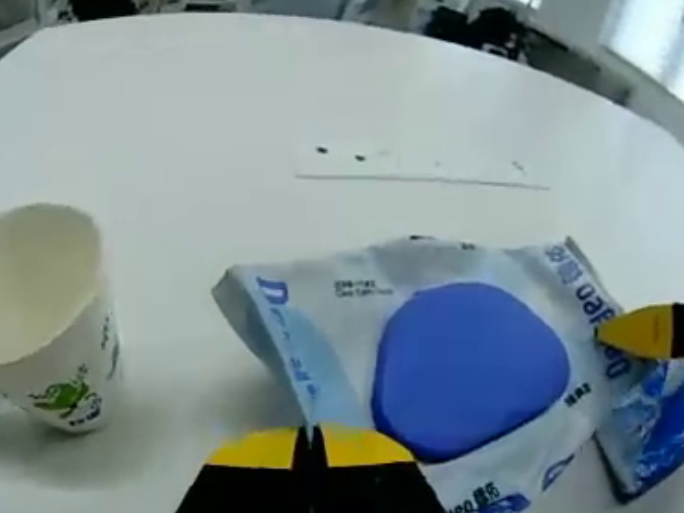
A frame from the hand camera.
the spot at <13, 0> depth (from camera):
99.3 centimeters
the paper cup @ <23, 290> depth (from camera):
11.6 centimeters
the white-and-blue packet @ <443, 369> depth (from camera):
14.8 centimeters
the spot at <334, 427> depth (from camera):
10.4 centimeters
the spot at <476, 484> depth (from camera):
12.5 centimeters
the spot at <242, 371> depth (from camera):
17.8 centimeters
